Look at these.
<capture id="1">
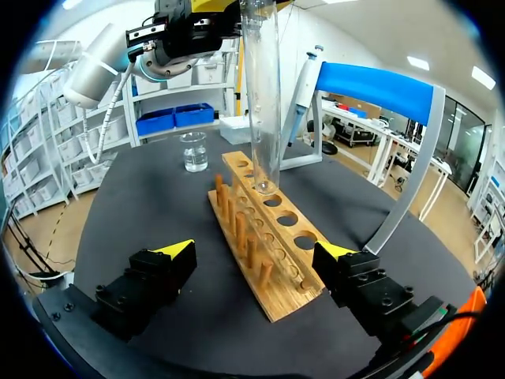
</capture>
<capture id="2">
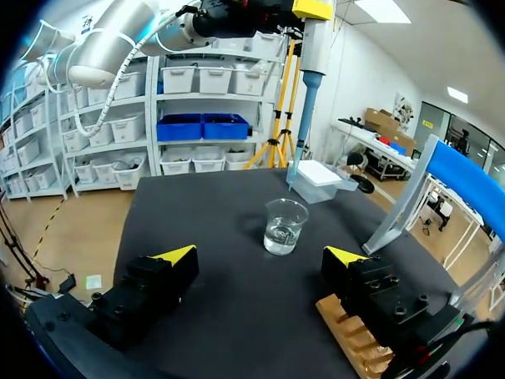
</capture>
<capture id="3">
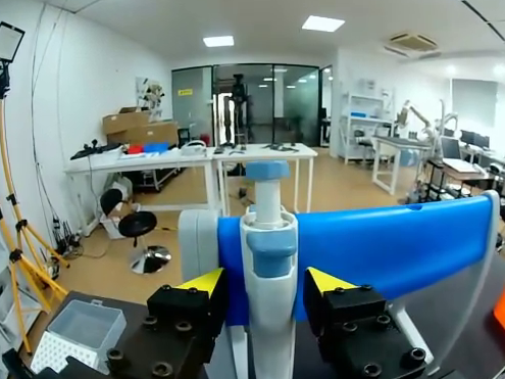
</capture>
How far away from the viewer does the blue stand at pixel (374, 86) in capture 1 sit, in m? 0.18
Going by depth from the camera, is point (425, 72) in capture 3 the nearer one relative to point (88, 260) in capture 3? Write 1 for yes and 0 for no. 0
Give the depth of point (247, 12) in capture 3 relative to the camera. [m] 2.44
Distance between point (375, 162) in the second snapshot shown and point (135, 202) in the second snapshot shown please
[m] 3.44
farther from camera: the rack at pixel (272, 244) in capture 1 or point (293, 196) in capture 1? point (293, 196) in capture 1
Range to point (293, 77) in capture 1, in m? 2.32
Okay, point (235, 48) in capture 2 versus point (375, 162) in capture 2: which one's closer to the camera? point (235, 48) in capture 2
